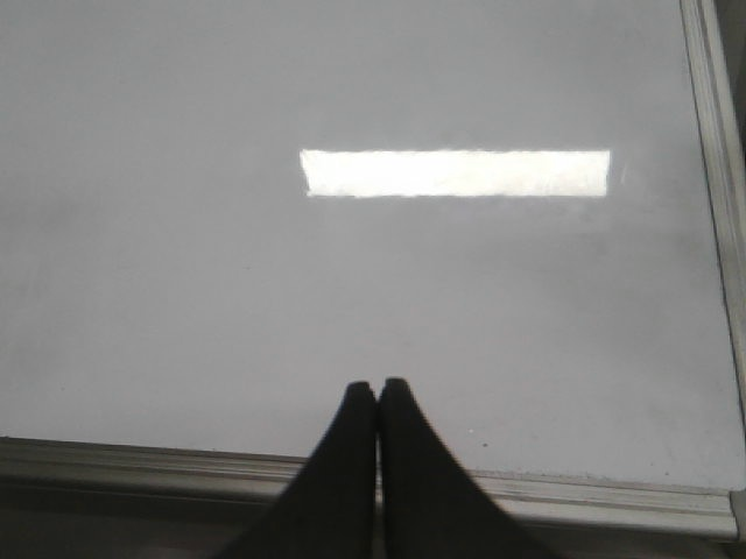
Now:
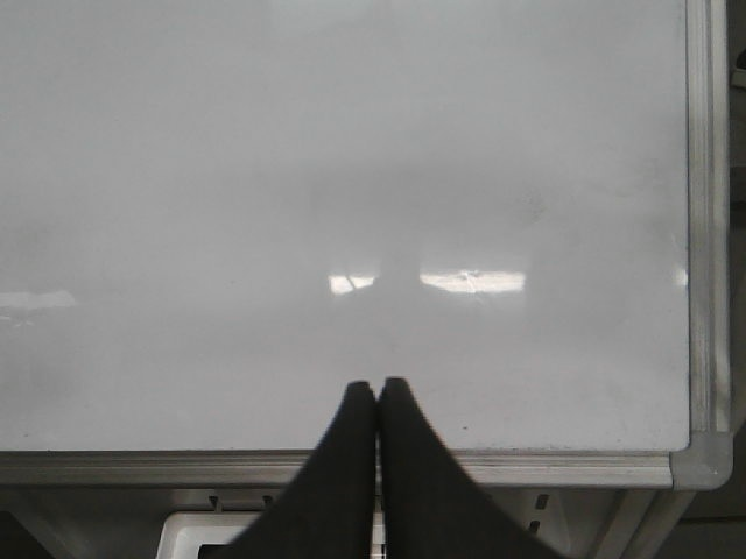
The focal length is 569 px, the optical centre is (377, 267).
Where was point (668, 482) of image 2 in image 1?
[731, 529]
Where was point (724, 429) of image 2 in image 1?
out of view
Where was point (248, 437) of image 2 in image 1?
[235, 437]
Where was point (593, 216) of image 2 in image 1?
[619, 228]
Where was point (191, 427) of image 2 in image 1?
[173, 421]
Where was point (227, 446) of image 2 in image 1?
[209, 447]
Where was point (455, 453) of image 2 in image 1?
[472, 476]
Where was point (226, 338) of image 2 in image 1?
[231, 324]
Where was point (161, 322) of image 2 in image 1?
[166, 302]
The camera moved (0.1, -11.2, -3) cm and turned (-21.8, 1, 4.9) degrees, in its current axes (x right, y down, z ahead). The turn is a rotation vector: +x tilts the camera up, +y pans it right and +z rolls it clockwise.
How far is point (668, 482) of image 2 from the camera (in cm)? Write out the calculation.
Match in image 1: (731, 529)
Lens distortion: small
Corrected for the turn = (731, 529) rotated by (21.8, -1, -4.9) degrees = (700, 268)
Parallax in y = 268 - 482 = -214 px
Pixels from centre = 268 - 267 = 1 px
Depth = (focal length * move down - pixels from centre * move ahead) / parallax = (569 * (-11.2) - 1 * (-3)) / (-214) = (-6372.8 - (-3)) / (-214) = -6369.8 / (-214) = 29.8 cm
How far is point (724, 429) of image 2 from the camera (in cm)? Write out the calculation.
Match in image 1: out of view, so can't triangulate
Estimated depth ~ 29.3 cm
